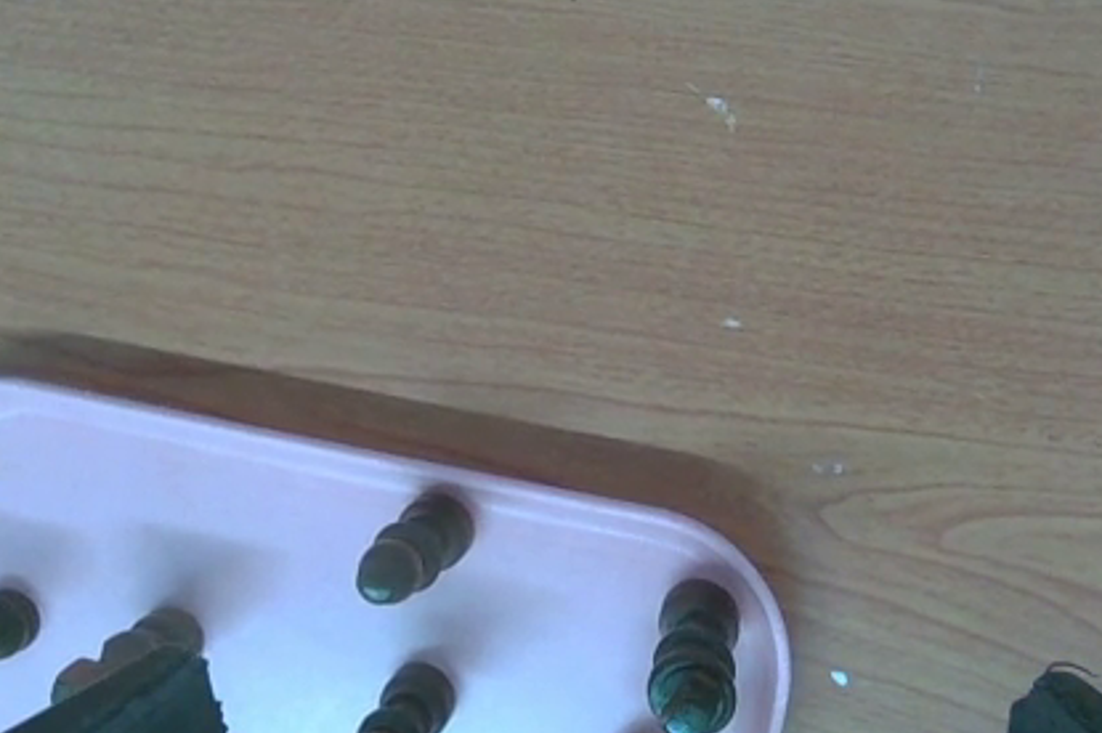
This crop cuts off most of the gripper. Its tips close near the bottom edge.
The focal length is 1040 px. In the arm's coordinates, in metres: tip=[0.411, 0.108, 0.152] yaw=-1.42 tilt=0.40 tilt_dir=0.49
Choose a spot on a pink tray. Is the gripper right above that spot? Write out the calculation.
Pink tray: pixel (110, 505)
Spot straight below the gripper: (712, 461)
Gap right in the picture ≈ -0.146 m
Gap up in the picture ≈ -0.015 m
Picture right, in the arm's axes = (cos(yaw), sin(yaw)) = (cos(-1.42), sin(-1.42)) = (0.150, -0.989)
Picture up, in the arm's axes = (-sin(yaw), cos(yaw)) = (0.989, 0.150)
Move = gap right × picture right + gap up × picture up = -0.146 × (0.150, -0.989) + (-0.015) × (0.989, 0.150) = (-0.037, 0.142) m
Goal = tip + move = (0.411, 0.108) + (-0.037, 0.142) = (0.374, 0.250) m
Distance to move = √((-0.037)² + 0.142²) = 0.147 m
Lined up (within 0.02 m)? 0.147 ≥ 0.02, so no
